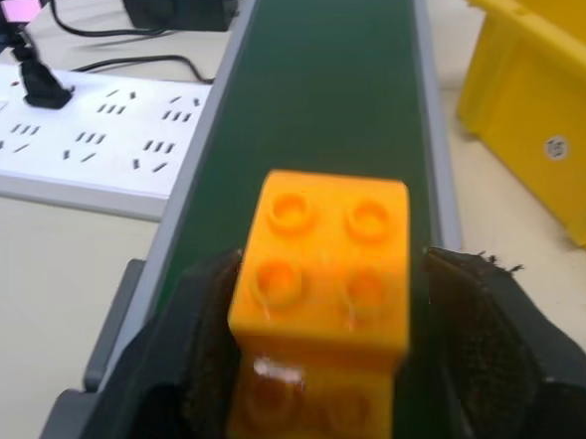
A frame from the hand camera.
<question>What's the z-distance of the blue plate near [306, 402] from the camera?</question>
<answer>I don't see any blue plate in this image.</answer>
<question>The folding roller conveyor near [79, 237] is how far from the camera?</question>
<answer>This photo doesn't show any folding roller conveyor.</answer>
